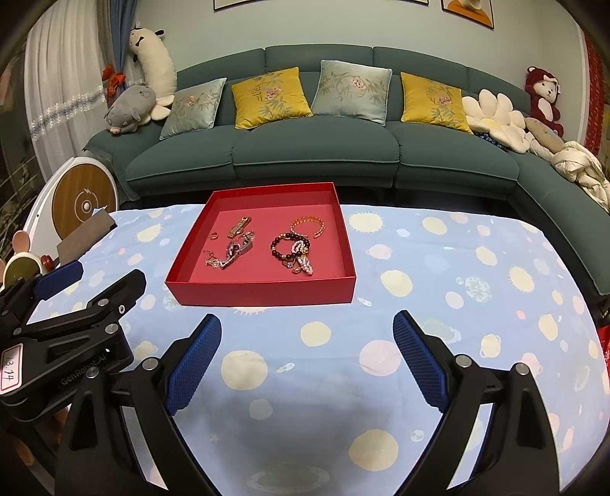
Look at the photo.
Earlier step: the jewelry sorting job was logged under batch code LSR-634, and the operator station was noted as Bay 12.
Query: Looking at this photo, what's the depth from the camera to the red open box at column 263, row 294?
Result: 27.1 centimeters
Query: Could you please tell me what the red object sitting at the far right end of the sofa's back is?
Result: It is a red and white plush toy.
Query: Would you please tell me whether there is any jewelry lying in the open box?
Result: Yes, there is.
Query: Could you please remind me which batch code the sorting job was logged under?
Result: The sorting job was logged under batch code LSR-634.
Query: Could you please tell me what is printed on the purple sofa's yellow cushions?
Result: Flowers, but the sofa is green.
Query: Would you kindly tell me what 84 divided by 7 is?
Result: 84 divided by 7 is 12.
